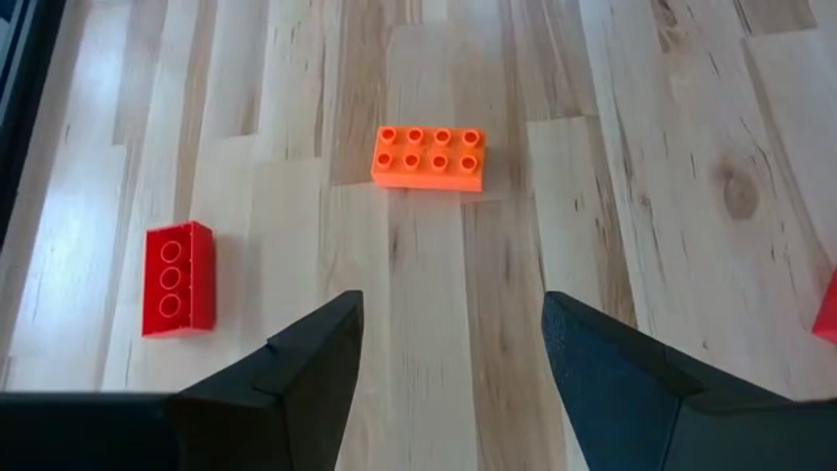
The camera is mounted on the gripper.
- If the picture were gradually cropped from its right side, which of the red block at (178, 276) or the orange block at (428, 157) would survive longer?
- the red block
- Suppose a straight sweep across the picture passes the red block at (178, 276) and then the orange block at (428, 157). Does it end on the left or right side?
- right
